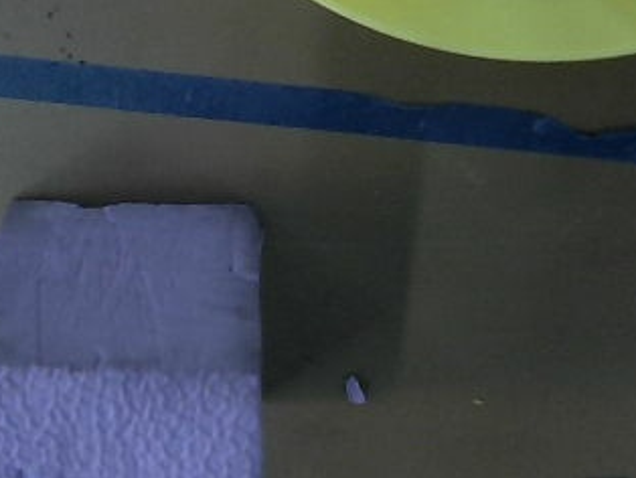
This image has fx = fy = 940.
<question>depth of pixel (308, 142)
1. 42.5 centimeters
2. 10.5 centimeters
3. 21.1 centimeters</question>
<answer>3</answer>
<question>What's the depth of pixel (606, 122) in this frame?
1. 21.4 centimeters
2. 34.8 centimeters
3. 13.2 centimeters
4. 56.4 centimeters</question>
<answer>1</answer>
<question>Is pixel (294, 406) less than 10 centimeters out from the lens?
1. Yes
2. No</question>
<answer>2</answer>
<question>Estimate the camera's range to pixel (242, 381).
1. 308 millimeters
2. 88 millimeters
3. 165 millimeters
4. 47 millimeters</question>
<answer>3</answer>
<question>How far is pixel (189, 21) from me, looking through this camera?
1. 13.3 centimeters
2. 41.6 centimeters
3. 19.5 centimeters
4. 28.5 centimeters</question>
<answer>3</answer>
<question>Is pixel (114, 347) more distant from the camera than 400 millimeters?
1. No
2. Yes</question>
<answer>1</answer>
